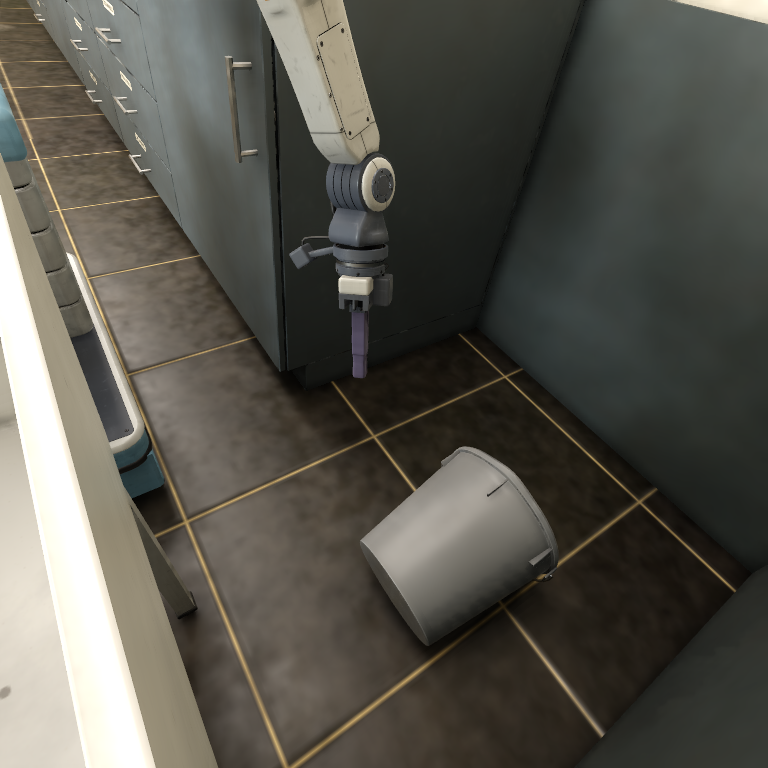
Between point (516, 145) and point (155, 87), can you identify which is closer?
point (516, 145)

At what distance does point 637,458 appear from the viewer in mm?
1202

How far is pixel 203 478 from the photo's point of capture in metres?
1.05

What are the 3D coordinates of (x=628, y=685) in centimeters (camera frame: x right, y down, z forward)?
(45.1, 55.6, 86.7)

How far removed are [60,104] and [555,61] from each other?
8.538ft

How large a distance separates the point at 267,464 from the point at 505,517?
573mm

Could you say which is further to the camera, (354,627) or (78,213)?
(78,213)

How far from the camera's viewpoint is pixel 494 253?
4.381 feet

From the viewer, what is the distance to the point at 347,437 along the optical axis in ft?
3.87

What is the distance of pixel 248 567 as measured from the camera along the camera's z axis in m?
0.93

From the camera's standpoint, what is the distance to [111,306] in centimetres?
141.1

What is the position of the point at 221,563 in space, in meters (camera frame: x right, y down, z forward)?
(-0.322, 0.355, 0.931)

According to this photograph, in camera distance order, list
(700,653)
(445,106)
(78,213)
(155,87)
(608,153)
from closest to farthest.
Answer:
(700,653) < (445,106) < (608,153) < (155,87) < (78,213)

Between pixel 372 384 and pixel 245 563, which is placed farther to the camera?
pixel 372 384

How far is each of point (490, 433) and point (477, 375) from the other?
0.709 ft

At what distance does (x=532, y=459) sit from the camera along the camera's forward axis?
120.2 centimetres

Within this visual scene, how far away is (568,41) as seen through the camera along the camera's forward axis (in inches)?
38.82

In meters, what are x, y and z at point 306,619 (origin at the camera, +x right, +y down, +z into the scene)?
(-0.145, 0.440, 0.879)

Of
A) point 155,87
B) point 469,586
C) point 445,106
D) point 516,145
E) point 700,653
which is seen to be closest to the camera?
point 469,586

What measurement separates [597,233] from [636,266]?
0.12 metres

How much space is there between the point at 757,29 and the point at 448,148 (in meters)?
0.53

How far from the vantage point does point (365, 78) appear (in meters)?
0.80

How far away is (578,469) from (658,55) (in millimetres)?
889
